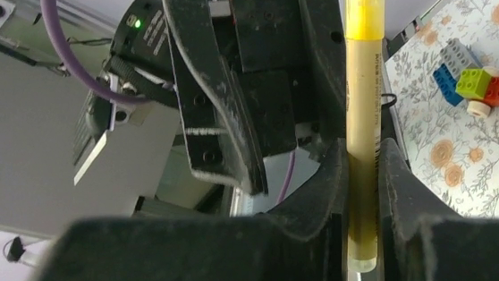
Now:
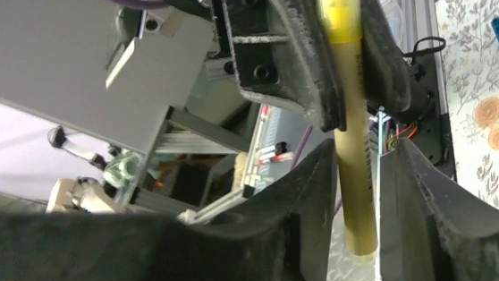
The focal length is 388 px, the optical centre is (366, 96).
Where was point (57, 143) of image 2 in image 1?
[14, 256]
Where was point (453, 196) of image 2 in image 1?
on the gripper
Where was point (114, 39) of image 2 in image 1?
[84, 134]
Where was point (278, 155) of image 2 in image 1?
hidden
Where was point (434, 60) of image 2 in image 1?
[390, 114]
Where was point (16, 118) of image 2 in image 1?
out of view
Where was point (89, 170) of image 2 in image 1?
hidden
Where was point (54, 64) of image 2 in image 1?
[14, 169]
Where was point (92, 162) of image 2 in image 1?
hidden
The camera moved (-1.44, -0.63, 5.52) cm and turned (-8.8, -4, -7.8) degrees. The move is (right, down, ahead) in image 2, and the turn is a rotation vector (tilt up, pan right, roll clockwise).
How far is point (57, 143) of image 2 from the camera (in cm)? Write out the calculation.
Same point in image 1: (14, 256)
Lens distortion: too large to triangulate
Depth by eye ≈ 240.9 cm
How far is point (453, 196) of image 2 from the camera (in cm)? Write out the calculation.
Same point in image 1: it moves with the camera, so can't triangulate
Depth by eye ≈ 8.6 cm
